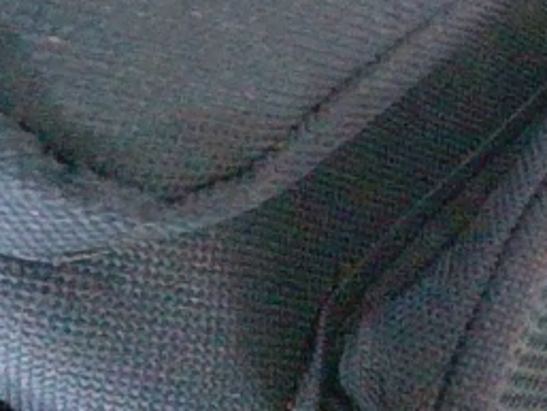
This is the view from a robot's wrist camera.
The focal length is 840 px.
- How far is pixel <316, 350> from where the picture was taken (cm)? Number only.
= 8.7
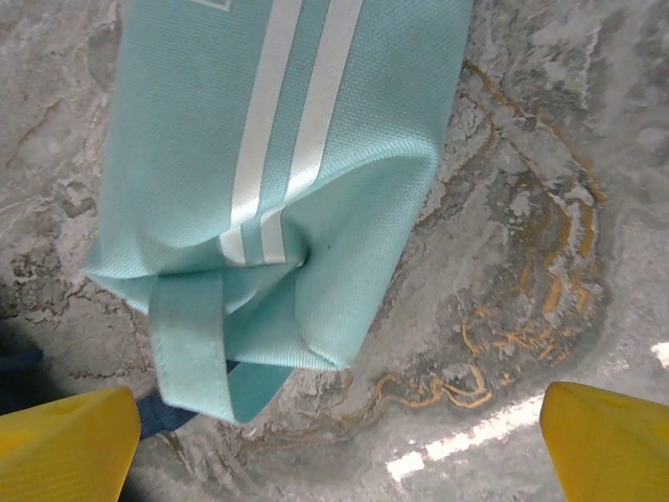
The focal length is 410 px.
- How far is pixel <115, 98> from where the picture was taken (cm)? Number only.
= 11.3
